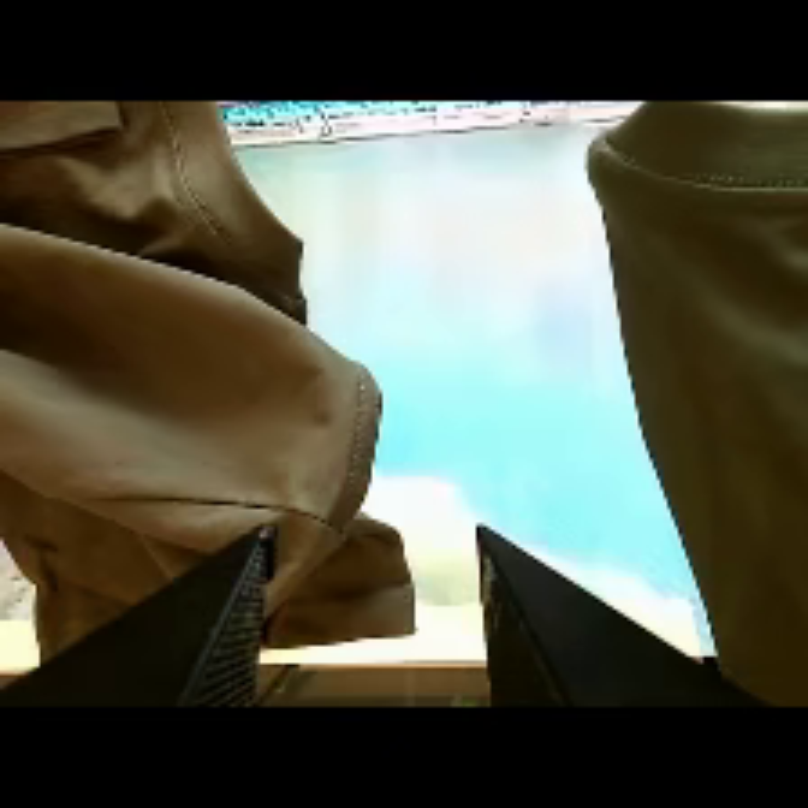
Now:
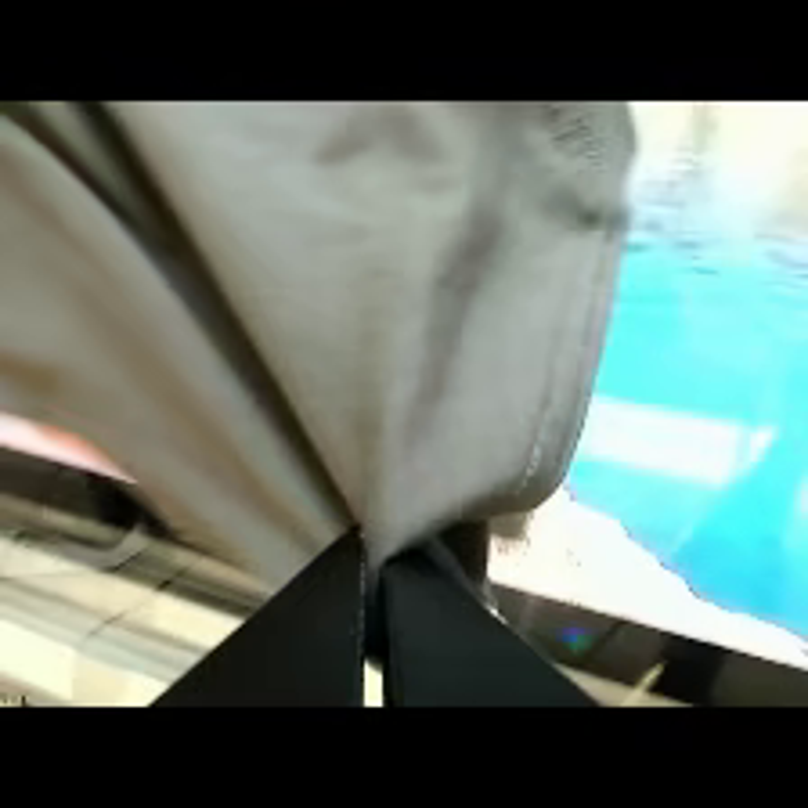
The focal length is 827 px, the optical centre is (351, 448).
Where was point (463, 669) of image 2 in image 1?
on the gripper
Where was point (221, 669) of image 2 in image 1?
on the gripper
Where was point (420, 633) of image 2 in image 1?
on the gripper
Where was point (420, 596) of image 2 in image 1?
on the gripper
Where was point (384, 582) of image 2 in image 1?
on the gripper
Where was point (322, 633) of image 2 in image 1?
on the gripper
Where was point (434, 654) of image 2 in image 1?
on the gripper
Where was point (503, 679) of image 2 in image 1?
on the gripper
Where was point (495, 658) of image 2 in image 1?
on the gripper
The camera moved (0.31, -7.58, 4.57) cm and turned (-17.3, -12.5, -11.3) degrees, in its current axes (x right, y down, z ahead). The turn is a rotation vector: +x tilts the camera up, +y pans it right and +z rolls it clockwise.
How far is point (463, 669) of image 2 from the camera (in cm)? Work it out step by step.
In image 1: it moves with the camera, so can't triangulate
Estimated depth ≈ 10.6 cm
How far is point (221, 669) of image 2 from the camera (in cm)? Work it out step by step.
In image 1: it moves with the camera, so can't triangulate
Estimated depth ≈ 10.6 cm
